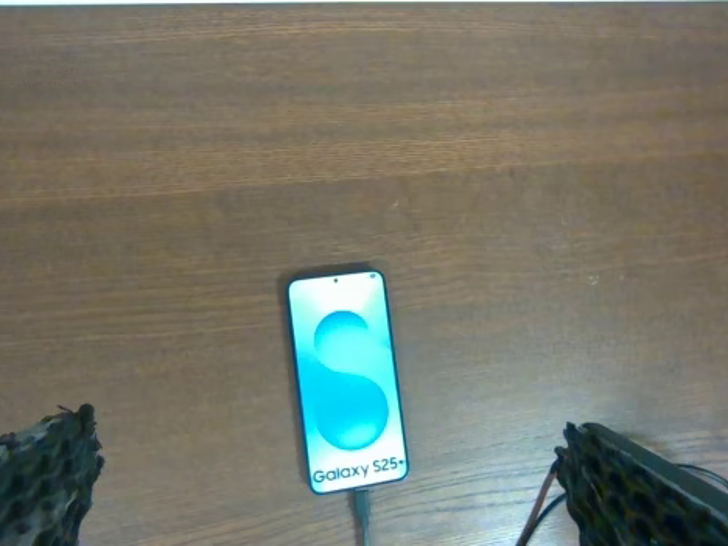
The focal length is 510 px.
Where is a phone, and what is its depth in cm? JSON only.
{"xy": [339, 305], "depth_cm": 37.8}
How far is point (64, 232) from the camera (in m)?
0.359
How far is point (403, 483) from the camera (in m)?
0.385
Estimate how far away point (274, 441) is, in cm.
37.1
